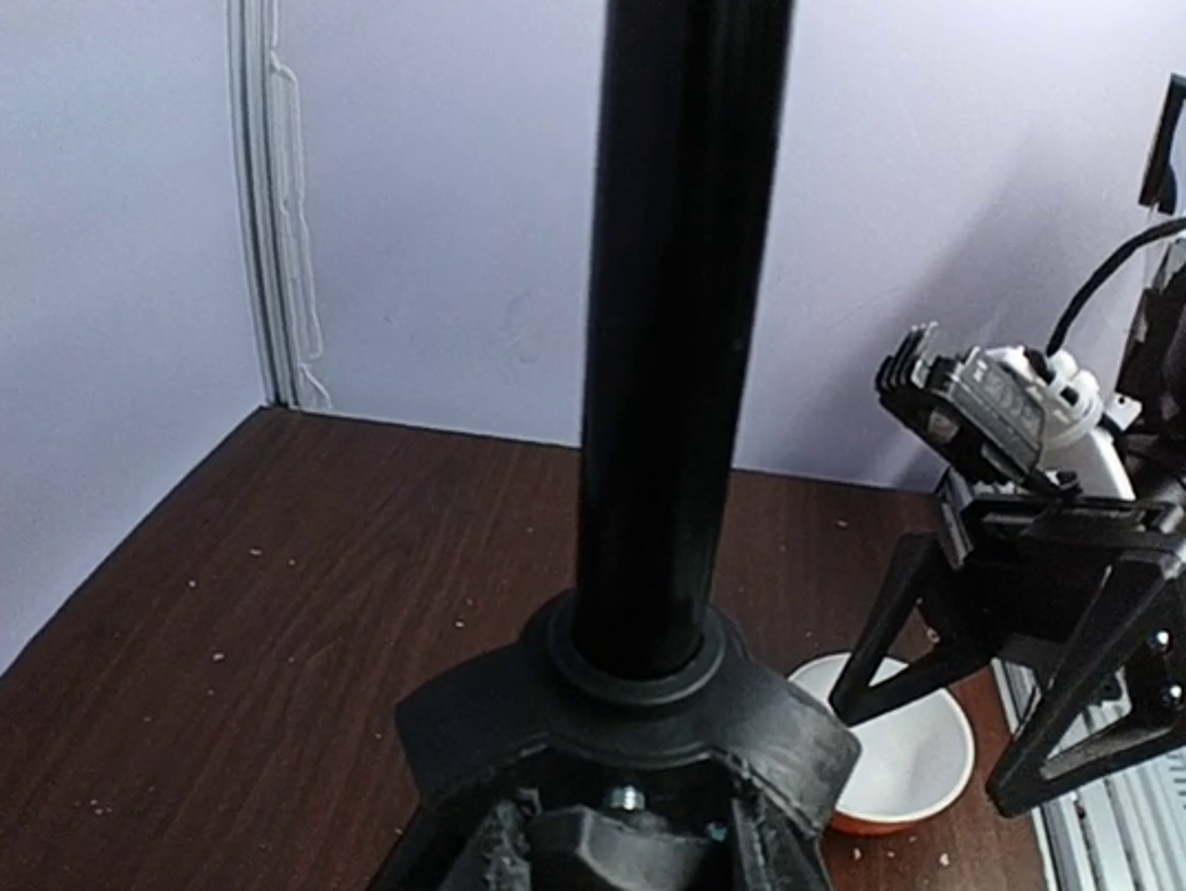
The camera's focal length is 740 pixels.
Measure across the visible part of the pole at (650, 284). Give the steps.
True span ≈ 1.6 cm
Edge pixels: (592, 279), (754, 294)
Span in the image = sqrt((754 - 592)^2 + (294 - 279)^2) = 163 px
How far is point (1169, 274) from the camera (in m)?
0.281
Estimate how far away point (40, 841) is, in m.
0.294
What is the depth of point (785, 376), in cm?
69.9
